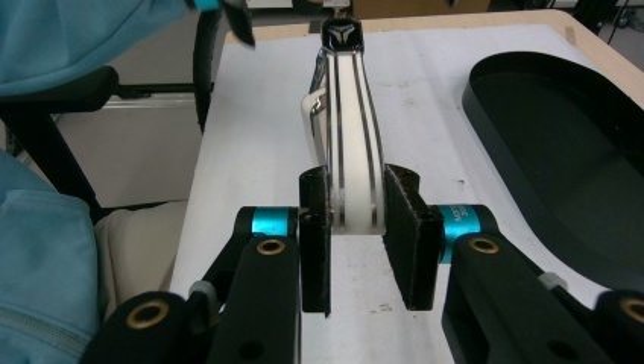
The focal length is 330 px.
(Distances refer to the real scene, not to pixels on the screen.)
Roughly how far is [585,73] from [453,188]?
235mm

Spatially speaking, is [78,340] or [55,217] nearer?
[78,340]

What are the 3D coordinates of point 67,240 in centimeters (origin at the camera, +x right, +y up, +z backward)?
(-26.4, -6.1, -34.1)

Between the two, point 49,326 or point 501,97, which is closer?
point 49,326

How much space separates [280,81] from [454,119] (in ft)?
0.730

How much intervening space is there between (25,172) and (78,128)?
4.284 ft

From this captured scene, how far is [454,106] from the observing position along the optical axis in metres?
0.389

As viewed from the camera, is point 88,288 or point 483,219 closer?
point 483,219

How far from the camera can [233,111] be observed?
0.393 metres

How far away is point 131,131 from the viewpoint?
1366 mm

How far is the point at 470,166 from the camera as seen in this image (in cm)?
32.8

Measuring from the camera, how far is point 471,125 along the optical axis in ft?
1.201

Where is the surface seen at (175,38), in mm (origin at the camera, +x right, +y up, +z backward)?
(-836, 819, -1878)

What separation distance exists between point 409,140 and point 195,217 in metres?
0.229

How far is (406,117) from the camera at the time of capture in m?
0.379

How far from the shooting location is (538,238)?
274 mm

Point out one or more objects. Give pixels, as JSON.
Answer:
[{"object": "white key fob", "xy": [351, 144]}]

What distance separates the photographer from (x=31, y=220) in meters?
0.315
